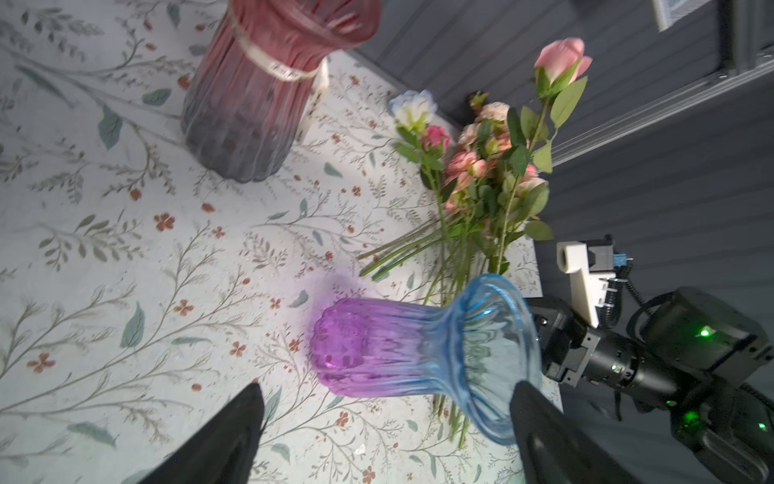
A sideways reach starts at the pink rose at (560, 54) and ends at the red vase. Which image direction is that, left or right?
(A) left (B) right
A
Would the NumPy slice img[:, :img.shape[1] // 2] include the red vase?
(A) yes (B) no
A
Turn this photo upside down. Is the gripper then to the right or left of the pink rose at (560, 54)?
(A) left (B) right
B
